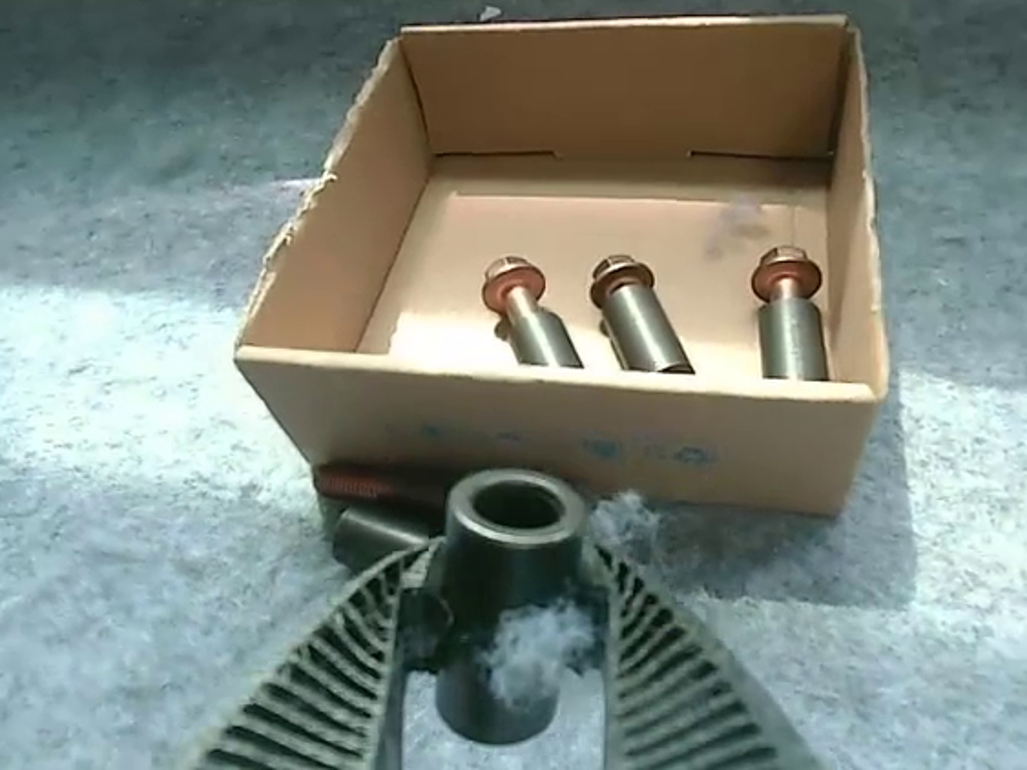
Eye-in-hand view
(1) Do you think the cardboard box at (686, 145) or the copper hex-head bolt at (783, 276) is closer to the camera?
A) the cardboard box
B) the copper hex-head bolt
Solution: B
